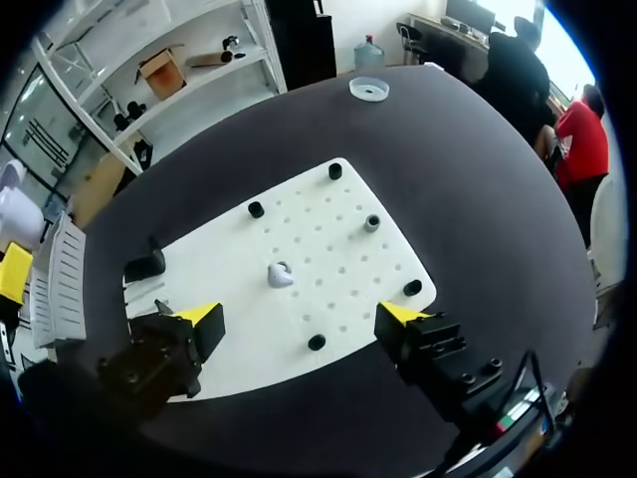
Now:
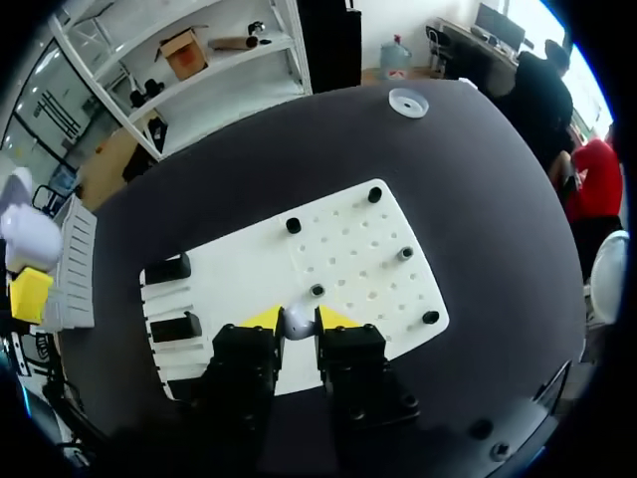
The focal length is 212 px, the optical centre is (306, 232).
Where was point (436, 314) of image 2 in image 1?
[418, 283]
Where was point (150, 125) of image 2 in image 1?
[136, 148]
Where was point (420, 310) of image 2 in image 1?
[399, 281]
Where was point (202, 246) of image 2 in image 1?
[176, 241]
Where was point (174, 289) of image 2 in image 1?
[152, 287]
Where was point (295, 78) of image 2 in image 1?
[272, 89]
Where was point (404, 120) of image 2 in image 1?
[366, 105]
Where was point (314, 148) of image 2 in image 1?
[277, 140]
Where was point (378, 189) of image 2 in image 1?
[338, 165]
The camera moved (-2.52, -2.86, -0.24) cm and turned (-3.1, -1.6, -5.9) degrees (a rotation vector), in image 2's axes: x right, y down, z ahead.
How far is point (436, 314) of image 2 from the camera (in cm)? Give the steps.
Match in image 1: (418, 283)
Lens distortion: too large to triangulate
Depth by eye ≈ 14.0 cm
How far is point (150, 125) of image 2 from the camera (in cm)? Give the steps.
Match in image 1: (136, 148)
Lens distortion: too large to triangulate
Depth by eye ≈ 124.9 cm
